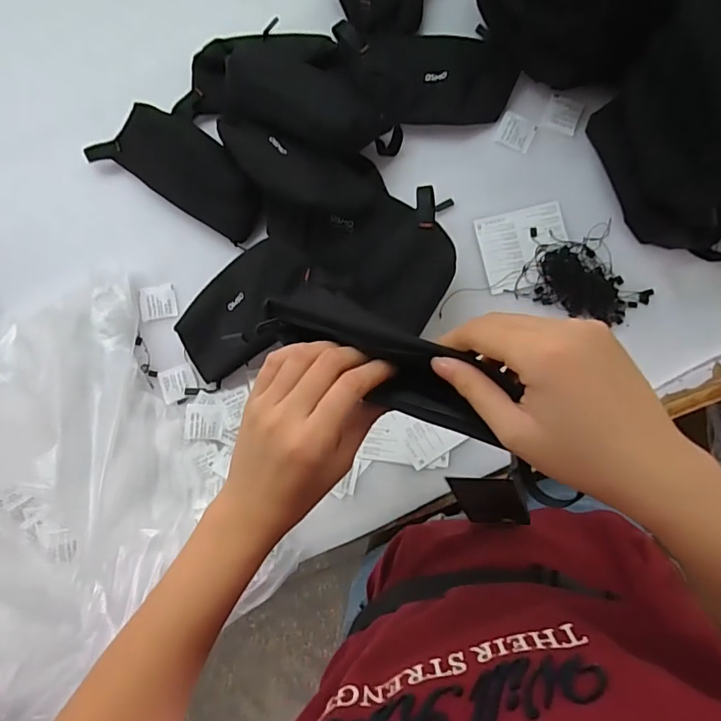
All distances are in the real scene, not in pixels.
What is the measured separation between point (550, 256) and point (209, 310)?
388 mm

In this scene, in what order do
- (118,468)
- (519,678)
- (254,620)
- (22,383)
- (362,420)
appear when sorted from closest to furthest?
(519,678), (362,420), (118,468), (22,383), (254,620)

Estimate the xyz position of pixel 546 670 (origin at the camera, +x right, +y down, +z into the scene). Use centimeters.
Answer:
(8.4, 14.0, 22.0)

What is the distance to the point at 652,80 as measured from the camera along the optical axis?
0.469 m

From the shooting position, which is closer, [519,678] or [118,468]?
[519,678]

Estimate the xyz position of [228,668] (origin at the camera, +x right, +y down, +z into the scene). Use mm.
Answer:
(-341, 796, 1264)

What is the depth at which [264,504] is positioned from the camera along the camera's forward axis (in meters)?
0.292

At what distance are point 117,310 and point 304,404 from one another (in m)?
0.378

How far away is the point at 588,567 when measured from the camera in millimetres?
359

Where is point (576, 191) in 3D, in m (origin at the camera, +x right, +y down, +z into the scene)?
(0.249, -0.196, 0.565)

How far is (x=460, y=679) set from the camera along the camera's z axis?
9.41 inches

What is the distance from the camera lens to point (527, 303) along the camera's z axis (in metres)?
0.559

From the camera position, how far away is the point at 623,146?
20.35 inches

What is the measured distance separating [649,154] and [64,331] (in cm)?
63.4

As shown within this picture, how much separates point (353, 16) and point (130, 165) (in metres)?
0.319

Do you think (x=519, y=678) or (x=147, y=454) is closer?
(x=519, y=678)

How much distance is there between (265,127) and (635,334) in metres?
0.463

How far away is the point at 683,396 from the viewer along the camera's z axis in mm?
547

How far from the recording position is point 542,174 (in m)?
0.568

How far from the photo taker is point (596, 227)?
0.558 meters

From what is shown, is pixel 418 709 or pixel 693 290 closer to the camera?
pixel 418 709

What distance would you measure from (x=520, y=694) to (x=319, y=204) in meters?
0.457

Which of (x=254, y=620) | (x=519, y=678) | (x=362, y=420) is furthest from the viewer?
(x=254, y=620)
